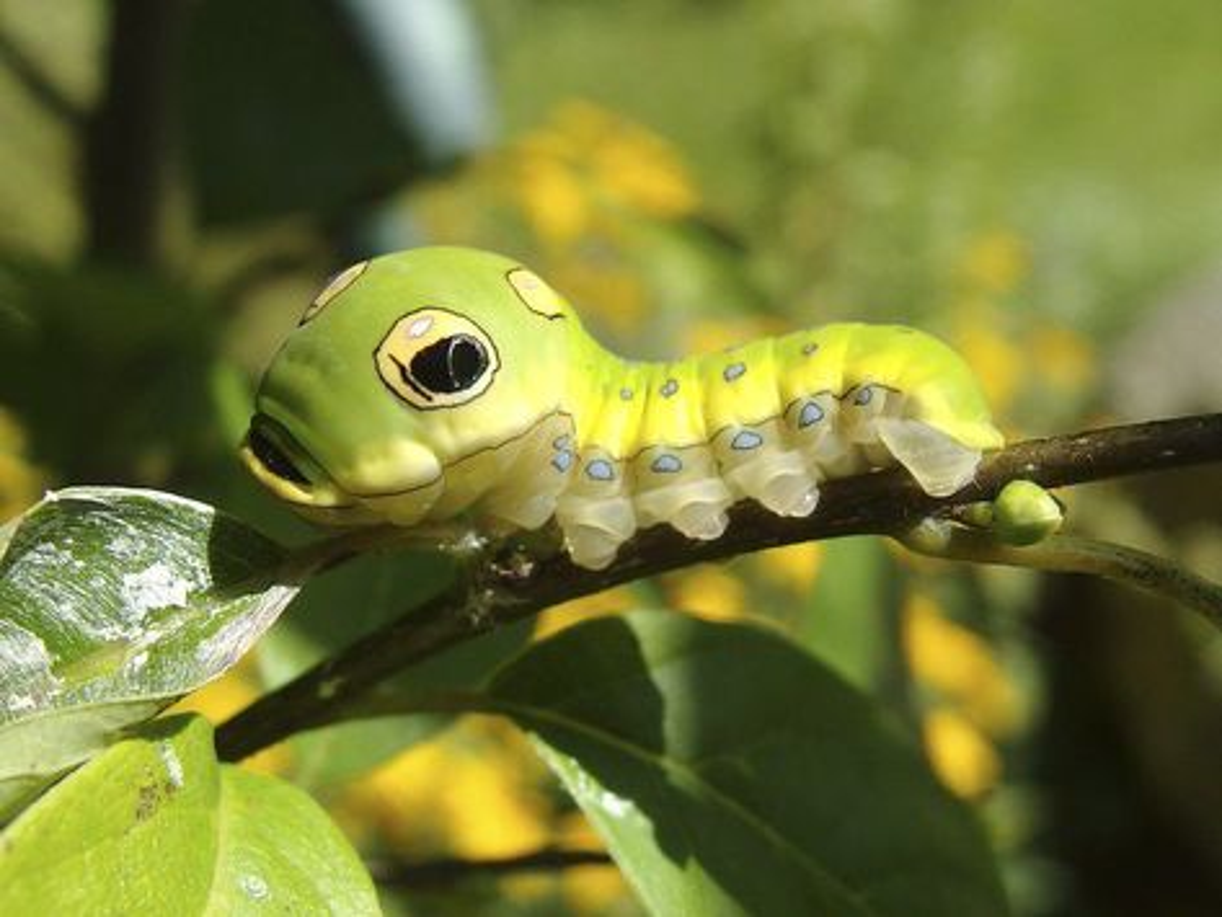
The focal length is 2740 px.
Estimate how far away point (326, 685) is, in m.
0.13
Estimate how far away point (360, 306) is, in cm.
13.2
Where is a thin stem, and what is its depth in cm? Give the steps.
Pixel: (667, 554)
Edges: (218, 732), (1218, 414)
Size in pixels = sqrt((1218 - 218)^2 + (732 - 414)^2) = 1049 px
Actual size: about 5.0 cm
Distance = focal length * actual size / size in pixels = 2740 * 5.0 / 1049 = 13.1 cm
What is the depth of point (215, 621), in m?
0.12
